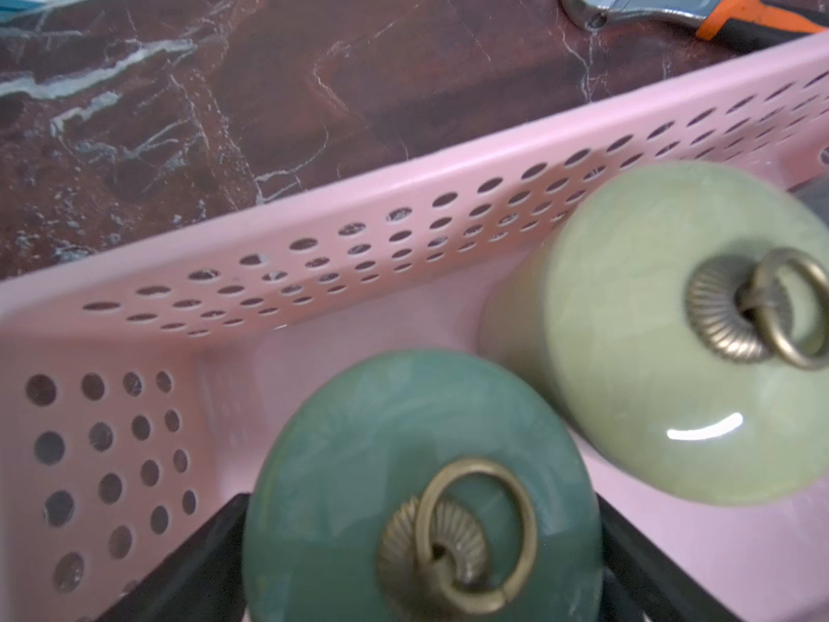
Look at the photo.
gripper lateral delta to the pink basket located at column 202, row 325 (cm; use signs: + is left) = 8.2
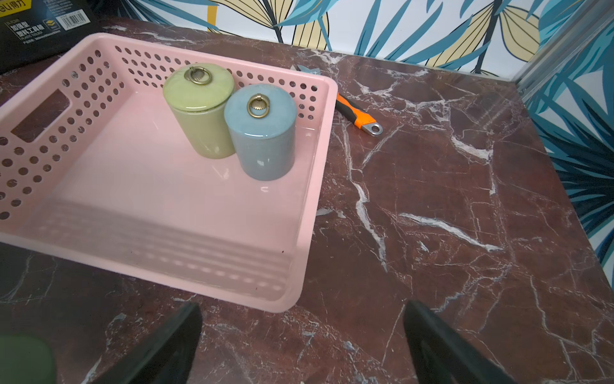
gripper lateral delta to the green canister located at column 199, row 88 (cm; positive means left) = 11.4
